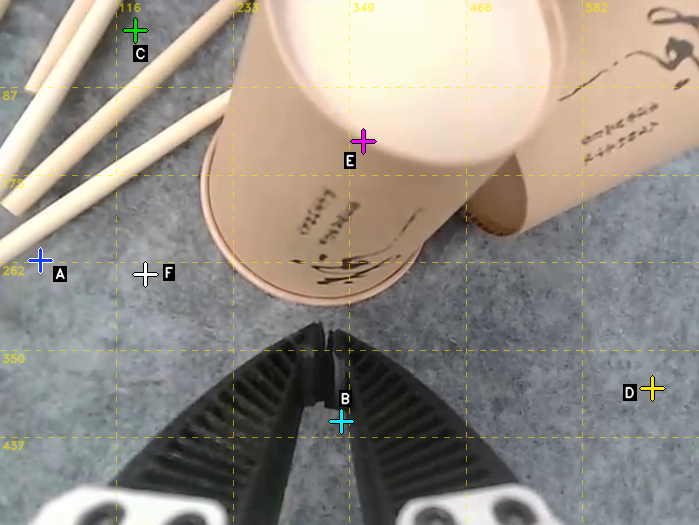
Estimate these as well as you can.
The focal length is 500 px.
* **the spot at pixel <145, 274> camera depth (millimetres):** 145
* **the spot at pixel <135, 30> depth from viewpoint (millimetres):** 161
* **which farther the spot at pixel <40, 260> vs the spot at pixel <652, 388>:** spot at pixel <652, 388>
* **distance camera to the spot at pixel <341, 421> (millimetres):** 150
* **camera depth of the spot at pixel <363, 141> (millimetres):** 80
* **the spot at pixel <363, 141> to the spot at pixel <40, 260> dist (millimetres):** 106
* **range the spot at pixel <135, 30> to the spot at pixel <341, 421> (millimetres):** 137
